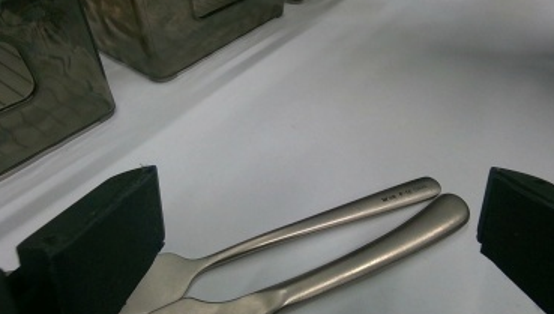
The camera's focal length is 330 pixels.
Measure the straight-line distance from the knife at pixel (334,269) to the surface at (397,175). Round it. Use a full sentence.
The distance from the knife at pixel (334,269) to the surface at (397,175) is 7 cm.
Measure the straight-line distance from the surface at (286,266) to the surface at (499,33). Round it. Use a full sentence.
The distance from the surface at (286,266) to the surface at (499,33) is 33 cm.
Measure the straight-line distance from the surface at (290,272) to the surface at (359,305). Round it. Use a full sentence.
The distance from the surface at (290,272) to the surface at (359,305) is 3 cm.
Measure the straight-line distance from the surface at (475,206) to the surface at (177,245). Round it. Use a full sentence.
The distance from the surface at (475,206) to the surface at (177,245) is 15 cm.
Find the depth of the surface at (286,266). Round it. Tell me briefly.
The depth of the surface at (286,266) is 14 cm.
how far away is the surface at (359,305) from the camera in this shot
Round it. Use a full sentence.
In camera coordinates, the surface at (359,305) has a depth of 13 cm.
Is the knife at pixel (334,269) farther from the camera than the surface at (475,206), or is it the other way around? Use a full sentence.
Comparing how far the knife at pixel (334,269) and the surface at (475,206) are from the camera, the farther is the surface at (475,206).
